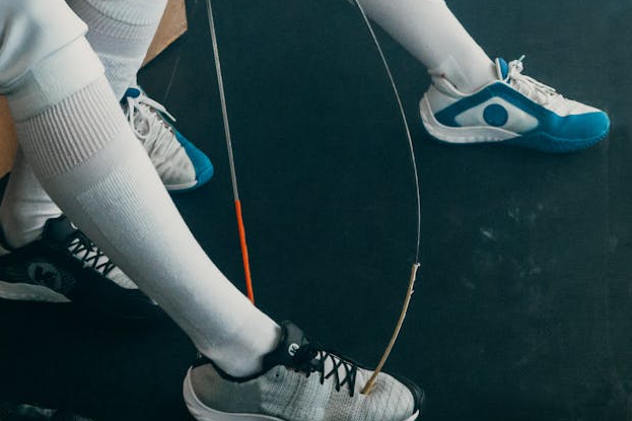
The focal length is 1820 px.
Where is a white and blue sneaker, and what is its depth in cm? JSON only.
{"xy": [510, 114], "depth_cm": 242.2}
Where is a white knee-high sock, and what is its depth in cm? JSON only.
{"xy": [135, 217], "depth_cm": 194.6}
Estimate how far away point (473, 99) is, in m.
2.432
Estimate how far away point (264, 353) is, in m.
2.068
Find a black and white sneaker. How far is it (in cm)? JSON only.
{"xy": [302, 396], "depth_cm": 208.4}
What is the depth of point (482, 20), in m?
2.714
